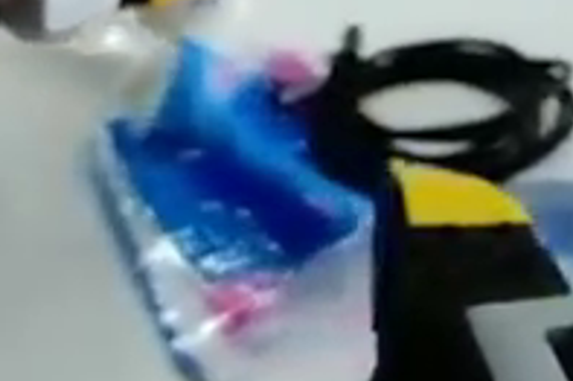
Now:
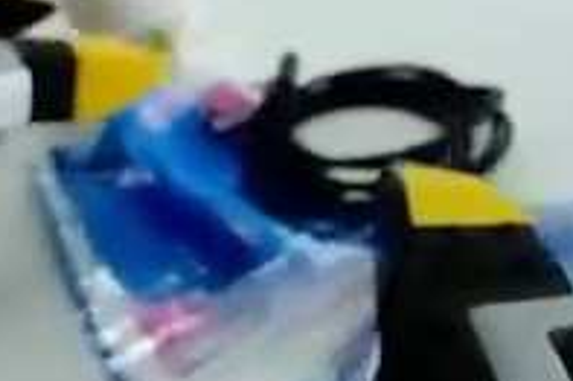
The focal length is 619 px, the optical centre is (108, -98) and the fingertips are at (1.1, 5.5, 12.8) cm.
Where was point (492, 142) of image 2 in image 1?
[560, 118]
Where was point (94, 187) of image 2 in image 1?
[154, 161]
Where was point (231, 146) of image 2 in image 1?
[298, 118]
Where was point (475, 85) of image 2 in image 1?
[542, 59]
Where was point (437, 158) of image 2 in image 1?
[501, 135]
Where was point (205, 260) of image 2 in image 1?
[275, 235]
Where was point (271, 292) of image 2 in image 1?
[346, 268]
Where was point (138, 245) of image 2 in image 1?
[203, 219]
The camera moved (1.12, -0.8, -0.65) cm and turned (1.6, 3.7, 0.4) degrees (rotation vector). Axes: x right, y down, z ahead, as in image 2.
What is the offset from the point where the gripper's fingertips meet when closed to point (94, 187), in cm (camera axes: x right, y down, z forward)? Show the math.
Match in image 1: (154, 161)
Lens distortion: too large to triangulate
Depth ~ 24.2 cm
Right of the camera ~ -0.6 cm
Down from the camera ~ 12.1 cm
From the fingertips = (right, down, depth) - fingertips = (-0.6, 12.1, 24.2) - (1.1, 5.5, 12.8) = (-1.7, 6.6, 11.4) cm
Between the fingers? no
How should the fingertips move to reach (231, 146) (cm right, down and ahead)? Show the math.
Match in image 1: (298, 118)
Lens distortion: too large to triangulate
Depth ~ 24.3 cm
Right of the camera ~ 5.2 cm
Down from the camera ~ 10.3 cm
From the fingertips = (right, down, depth) - fingertips = (5.2, 10.3, 24.3) - (1.1, 5.5, 12.8) = (4.1, 4.8, 11.5) cm
Between the fingers? no
